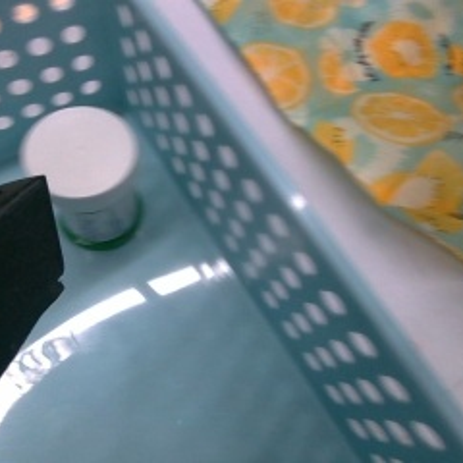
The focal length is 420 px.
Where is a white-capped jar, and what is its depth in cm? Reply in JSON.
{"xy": [80, 143], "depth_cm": 15.5}
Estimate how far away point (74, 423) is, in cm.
16.9
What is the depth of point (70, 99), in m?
0.20
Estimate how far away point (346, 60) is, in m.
0.26
